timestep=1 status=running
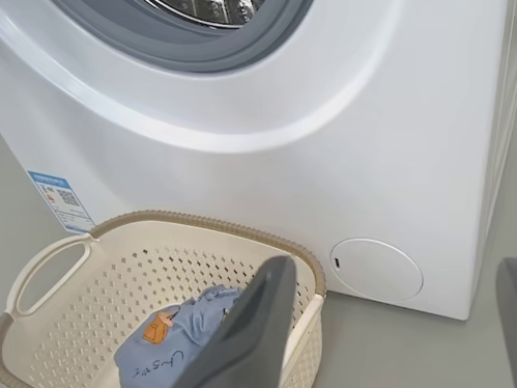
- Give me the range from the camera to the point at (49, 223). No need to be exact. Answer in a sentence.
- Along the camera's viewing axis, the point at (49, 223) is 877 millimeters out.
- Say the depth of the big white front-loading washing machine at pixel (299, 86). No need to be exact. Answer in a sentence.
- The big white front-loading washing machine at pixel (299, 86) appears at a camera distance of 467 millimeters.
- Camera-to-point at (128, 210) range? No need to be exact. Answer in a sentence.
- In camera coordinates, the point at (128, 210) has a depth of 700 millimeters.
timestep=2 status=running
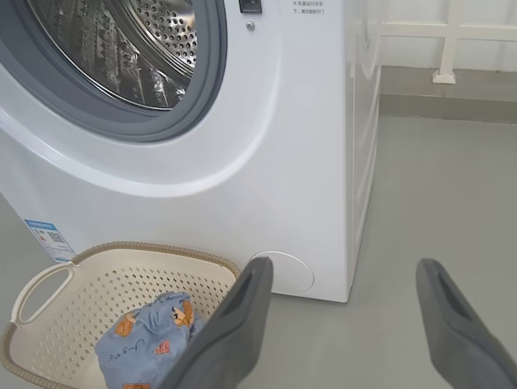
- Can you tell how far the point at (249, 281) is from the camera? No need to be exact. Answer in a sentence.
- Along the camera's viewing axis, the point at (249, 281) is 96 millimeters out.
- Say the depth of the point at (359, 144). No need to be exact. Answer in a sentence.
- Judging by eye, the point at (359, 144) is 513 millimeters from the camera.
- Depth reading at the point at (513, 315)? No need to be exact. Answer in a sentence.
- Judging by eye, the point at (513, 315) is 525 millimeters from the camera.
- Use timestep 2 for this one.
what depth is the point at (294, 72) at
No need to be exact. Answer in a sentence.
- The distance between the lens and the point at (294, 72) is 388 millimeters.
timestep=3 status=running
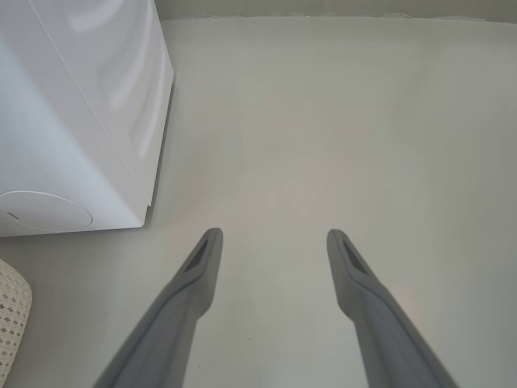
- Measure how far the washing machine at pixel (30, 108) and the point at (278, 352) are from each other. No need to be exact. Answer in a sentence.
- The Euclidean distance from the washing machine at pixel (30, 108) to the point at (278, 352) measures 364 millimeters.
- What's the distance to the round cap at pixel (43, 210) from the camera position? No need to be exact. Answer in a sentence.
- From the viewpoint of this photo, the round cap at pixel (43, 210) is 346 millimeters away.
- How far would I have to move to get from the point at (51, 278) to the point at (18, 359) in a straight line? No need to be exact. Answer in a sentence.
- A straight line from the point at (51, 278) to the point at (18, 359) would be 110 millimeters long.
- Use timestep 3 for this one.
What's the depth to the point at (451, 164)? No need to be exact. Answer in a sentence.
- Looking through the camera, the point at (451, 164) is about 515 millimeters away.
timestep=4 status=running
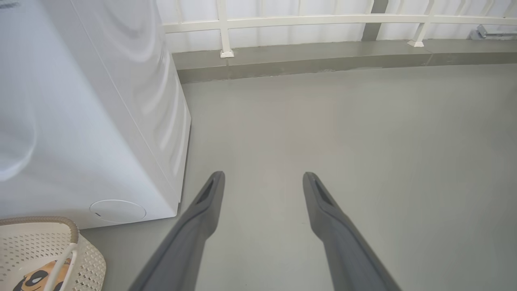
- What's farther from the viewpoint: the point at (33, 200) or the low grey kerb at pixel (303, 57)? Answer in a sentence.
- Between the point at (33, 200) and the low grey kerb at pixel (303, 57), the object deeper in the scene is the low grey kerb at pixel (303, 57).
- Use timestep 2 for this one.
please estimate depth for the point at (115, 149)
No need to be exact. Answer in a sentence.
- The point at (115, 149) appears at a camera distance of 571 millimeters.
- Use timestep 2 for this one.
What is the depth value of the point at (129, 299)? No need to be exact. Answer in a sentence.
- The camera is separated from the point at (129, 299) by 671 millimeters.
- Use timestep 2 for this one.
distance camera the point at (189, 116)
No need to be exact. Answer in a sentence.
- Relative to the camera, the point at (189, 116) sits at a depth of 489 millimeters.
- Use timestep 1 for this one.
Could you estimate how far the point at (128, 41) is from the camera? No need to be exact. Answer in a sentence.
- Measured from the camera, the point at (128, 41) is 538 millimeters away.
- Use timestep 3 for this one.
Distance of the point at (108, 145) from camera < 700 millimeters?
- Yes
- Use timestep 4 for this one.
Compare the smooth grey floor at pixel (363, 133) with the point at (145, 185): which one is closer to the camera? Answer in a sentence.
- Of the smooth grey floor at pixel (363, 133) and the point at (145, 185), the lower depth value goes to the point at (145, 185).
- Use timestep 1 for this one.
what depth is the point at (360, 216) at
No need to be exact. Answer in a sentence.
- The photo places the point at (360, 216) at a depth of 511 millimeters.
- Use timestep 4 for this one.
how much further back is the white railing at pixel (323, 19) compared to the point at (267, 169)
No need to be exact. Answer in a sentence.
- The extra depth of the white railing at pixel (323, 19) over the point at (267, 169) is 385 millimeters.
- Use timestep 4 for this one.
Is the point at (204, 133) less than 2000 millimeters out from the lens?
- Yes
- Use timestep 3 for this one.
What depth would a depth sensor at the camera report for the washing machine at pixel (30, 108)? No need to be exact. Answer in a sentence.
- The distance between the lens and the washing machine at pixel (30, 108) is 230 millimeters.
